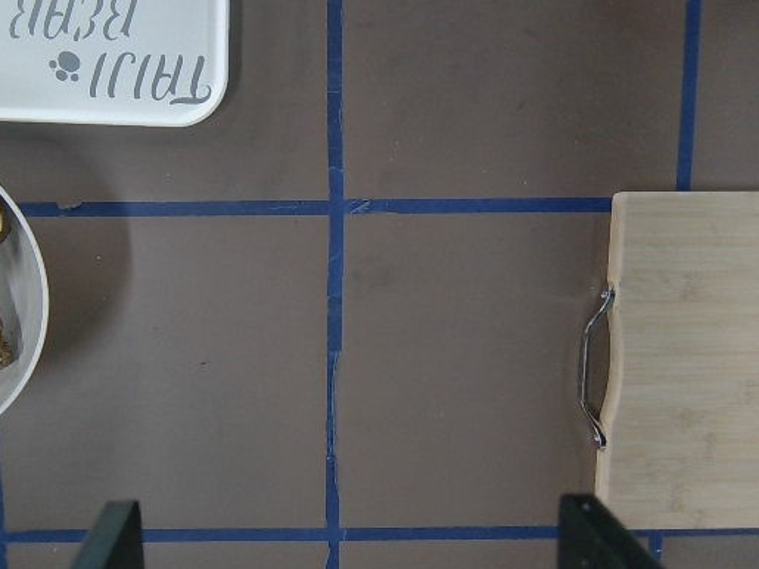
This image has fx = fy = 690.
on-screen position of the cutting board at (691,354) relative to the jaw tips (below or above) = above
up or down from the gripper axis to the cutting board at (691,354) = down
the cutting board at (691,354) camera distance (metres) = 0.466
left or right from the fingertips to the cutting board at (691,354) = right
